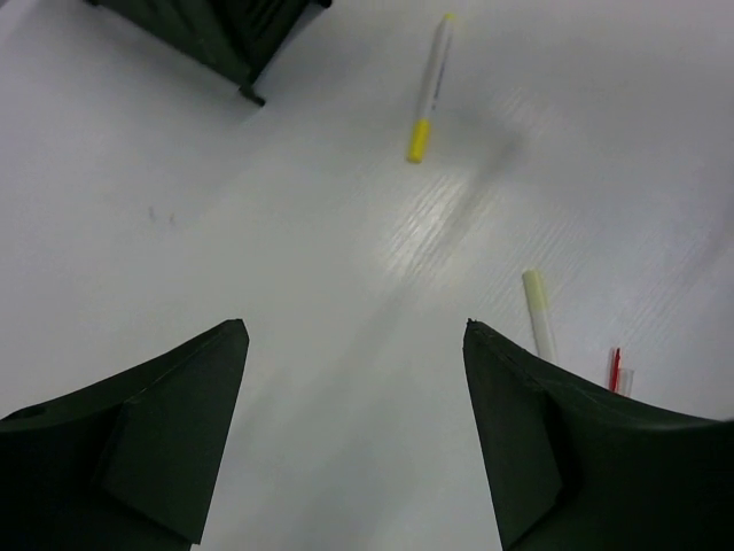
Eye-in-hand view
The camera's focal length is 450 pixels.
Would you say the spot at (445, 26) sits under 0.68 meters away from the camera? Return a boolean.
True
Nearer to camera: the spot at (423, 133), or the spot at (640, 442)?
spot at (640, 442)
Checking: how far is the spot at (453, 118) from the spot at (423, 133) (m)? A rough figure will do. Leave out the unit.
0.03
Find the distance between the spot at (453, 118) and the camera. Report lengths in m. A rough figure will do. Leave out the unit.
0.36
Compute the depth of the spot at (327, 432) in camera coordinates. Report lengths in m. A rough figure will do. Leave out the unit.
0.33
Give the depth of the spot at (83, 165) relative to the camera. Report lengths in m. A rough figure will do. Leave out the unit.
0.36
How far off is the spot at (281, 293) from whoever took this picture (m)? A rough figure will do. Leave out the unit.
0.34
